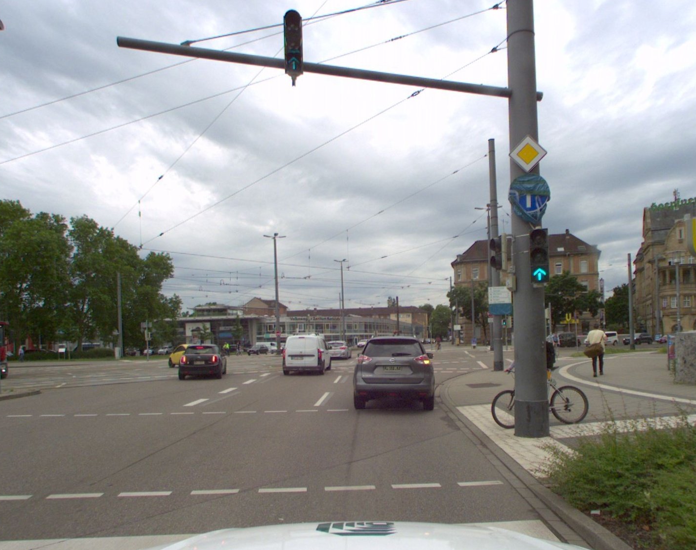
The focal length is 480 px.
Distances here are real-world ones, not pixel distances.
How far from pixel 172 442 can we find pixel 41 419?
4466 mm

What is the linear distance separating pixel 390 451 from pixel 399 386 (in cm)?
327

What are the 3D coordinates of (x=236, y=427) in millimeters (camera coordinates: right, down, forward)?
(-2041, 2757, 8376)

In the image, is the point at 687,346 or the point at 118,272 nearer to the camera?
the point at 687,346

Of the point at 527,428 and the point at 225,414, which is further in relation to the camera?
the point at 225,414

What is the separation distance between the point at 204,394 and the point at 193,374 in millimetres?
4619

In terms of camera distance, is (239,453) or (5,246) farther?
(5,246)

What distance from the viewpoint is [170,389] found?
51.4ft

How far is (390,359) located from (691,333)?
8320 mm

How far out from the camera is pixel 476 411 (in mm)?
9898

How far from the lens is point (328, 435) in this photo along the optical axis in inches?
299

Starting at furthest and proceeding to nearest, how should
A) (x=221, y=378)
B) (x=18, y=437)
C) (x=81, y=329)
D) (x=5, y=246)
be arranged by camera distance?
(x=81, y=329)
(x=5, y=246)
(x=221, y=378)
(x=18, y=437)

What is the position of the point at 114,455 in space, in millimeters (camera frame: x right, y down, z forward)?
(-3209, 2449, 6236)

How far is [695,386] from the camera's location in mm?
11432

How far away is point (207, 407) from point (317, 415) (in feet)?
10.2

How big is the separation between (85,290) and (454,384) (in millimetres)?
67322

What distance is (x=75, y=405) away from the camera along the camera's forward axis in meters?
12.0

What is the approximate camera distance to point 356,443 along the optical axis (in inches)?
273

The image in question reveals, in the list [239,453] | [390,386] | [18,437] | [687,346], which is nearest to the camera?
[239,453]

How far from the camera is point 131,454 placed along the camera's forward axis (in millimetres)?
6326

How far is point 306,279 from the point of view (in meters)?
31.3

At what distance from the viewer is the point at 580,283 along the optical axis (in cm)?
7569

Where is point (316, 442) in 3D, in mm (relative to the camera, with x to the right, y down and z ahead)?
(-492, 2536, 6995)
